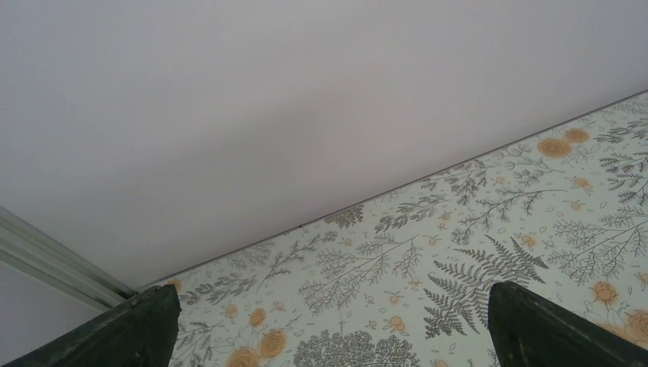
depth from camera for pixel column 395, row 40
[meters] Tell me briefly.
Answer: Looking through the camera, pixel column 395, row 40 is about 0.336 m away.
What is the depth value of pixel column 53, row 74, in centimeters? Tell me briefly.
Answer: In camera coordinates, pixel column 53, row 74 has a depth of 27.4 cm.
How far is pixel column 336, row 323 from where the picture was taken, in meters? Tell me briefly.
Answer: Measured from the camera, pixel column 336, row 323 is 0.371 m away.
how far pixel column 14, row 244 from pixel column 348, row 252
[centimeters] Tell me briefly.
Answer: Measured point to point, pixel column 14, row 244 and pixel column 348, row 252 are 36.7 cm apart.
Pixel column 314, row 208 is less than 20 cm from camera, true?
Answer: No.
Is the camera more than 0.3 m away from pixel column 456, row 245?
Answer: Yes.
